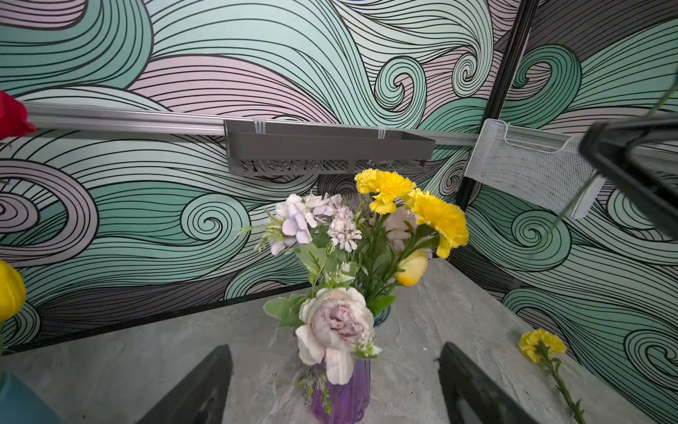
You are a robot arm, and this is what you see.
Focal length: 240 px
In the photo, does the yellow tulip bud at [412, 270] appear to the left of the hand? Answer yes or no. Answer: no
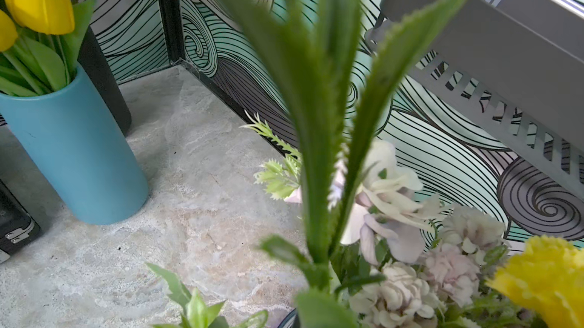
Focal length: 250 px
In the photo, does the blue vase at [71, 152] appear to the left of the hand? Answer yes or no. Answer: yes
